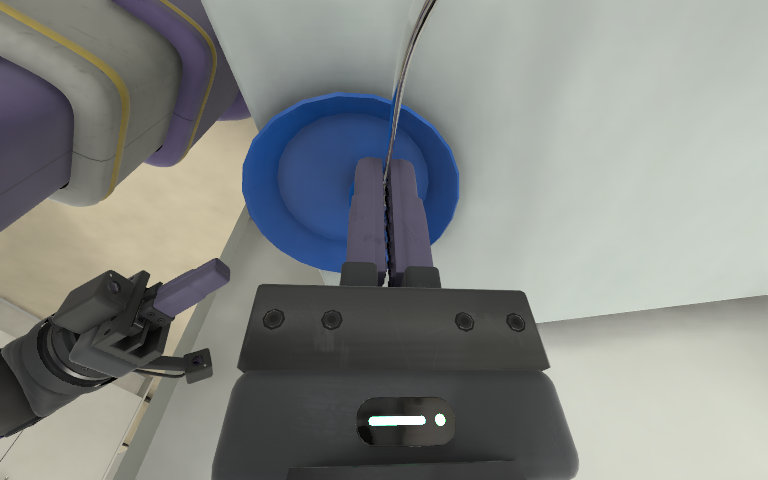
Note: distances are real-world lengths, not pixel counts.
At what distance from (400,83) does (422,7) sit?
0.02m

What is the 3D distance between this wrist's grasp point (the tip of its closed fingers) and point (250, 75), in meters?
0.08

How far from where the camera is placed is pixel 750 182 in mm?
196

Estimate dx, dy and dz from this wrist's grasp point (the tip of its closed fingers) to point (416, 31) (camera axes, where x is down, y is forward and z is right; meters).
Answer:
(-0.011, -0.071, 0.006)

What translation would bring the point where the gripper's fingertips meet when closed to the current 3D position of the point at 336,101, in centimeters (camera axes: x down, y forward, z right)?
(-3.2, 0.0, -2.1)

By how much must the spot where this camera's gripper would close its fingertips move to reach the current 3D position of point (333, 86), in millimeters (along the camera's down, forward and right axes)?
(-45, 12, -24)

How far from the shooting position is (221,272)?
0.767 feet

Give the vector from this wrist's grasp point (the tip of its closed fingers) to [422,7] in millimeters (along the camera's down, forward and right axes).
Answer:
(-13, -74, 7)

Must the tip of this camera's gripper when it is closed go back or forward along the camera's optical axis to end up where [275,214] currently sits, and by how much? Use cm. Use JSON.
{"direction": "forward", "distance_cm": 4.9}

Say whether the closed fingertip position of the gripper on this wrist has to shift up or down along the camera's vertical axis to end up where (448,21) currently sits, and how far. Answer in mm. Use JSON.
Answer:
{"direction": "up", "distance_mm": 65}

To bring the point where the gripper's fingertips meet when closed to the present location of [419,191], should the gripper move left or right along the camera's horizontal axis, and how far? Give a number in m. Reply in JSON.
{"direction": "right", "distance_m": 0.022}

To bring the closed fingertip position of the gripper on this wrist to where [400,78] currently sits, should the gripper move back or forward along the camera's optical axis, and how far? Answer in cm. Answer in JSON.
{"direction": "back", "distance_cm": 5.9}

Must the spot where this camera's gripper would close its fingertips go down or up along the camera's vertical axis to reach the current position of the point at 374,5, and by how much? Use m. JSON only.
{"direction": "up", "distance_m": 0.068}

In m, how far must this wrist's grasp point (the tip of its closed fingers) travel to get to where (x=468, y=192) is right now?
0.08

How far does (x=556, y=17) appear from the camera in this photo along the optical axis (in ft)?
0.41

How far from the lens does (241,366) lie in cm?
5.8

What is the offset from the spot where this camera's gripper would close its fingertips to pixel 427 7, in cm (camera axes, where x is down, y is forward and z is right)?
(-1.2, -7.5, 0.8)

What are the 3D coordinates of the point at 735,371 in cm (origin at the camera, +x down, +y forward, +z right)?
(13.4, 29.2, 35.8)
